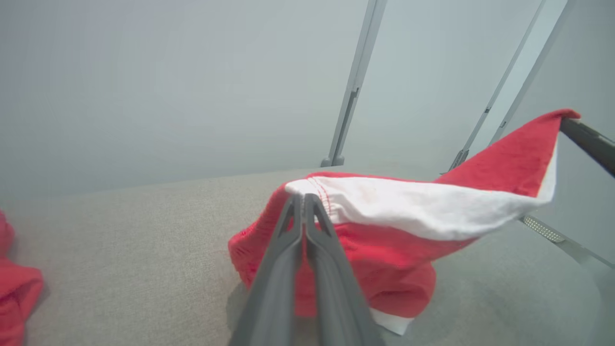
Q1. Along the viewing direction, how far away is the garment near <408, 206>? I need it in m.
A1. Depth: 0.117 m.

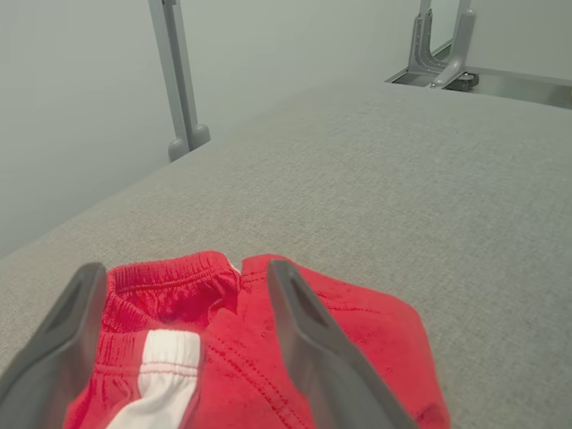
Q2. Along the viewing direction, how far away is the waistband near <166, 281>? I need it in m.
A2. Depth: 0.230 m.

